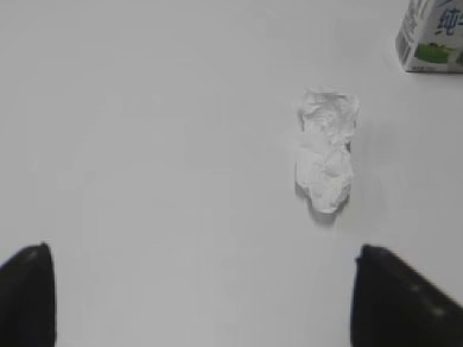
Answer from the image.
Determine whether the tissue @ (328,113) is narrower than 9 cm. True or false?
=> True.
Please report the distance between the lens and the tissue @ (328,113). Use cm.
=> About 42.3 cm.
